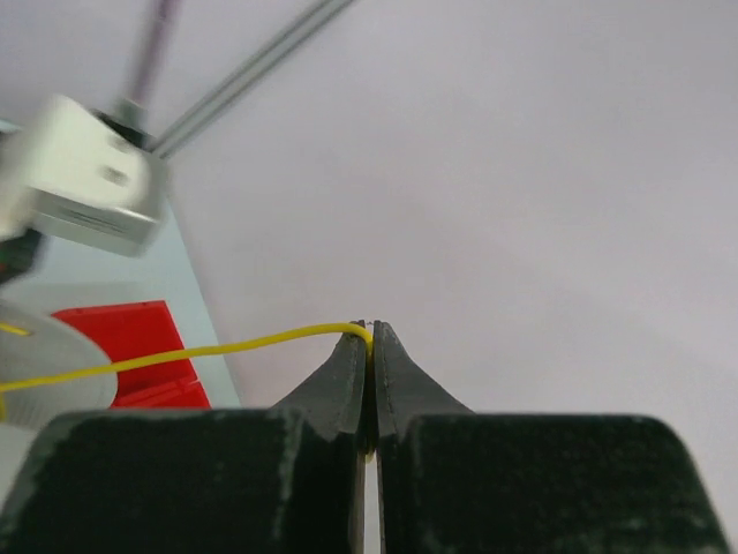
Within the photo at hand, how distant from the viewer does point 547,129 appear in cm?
59.1

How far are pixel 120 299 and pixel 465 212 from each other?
20.02 inches

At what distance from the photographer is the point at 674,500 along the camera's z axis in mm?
30

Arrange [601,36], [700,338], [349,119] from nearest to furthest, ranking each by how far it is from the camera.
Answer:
1. [700,338]
2. [601,36]
3. [349,119]

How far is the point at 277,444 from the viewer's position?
0.108 feet

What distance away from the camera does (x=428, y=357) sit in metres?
0.640

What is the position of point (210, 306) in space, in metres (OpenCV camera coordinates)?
(-0.291, 0.047, 0.799)

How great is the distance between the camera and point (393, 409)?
7.8 centimetres

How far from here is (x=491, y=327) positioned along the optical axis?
608 mm

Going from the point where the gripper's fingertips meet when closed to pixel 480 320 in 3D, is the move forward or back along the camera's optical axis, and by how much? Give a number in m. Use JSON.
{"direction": "forward", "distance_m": 0.465}

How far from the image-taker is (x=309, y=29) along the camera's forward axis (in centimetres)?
74.0

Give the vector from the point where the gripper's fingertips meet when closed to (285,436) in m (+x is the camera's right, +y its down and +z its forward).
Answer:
(-0.006, -0.005, -0.115)

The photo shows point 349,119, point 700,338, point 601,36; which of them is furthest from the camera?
point 349,119

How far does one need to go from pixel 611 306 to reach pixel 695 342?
9.6 cm

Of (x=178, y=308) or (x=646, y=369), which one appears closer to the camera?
(x=646, y=369)

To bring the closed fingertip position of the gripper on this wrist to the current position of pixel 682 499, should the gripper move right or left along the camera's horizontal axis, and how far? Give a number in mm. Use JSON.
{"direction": "right", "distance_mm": 22}

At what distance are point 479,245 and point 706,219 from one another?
0.262 m

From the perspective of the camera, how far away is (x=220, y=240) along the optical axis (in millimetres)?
798

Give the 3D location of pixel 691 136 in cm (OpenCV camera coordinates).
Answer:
(37.3, -16.8, 52.4)

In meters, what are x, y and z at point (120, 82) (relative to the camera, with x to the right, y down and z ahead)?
(-0.402, -0.313, 0.707)

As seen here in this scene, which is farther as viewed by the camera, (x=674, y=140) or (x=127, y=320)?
(x=127, y=320)

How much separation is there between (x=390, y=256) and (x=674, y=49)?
1.435ft

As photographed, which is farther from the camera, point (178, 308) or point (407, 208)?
point (178, 308)

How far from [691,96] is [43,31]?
82.4cm

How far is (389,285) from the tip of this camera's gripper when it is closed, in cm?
52.0

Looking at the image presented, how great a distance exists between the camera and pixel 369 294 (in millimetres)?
681

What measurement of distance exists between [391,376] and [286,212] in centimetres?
68.0
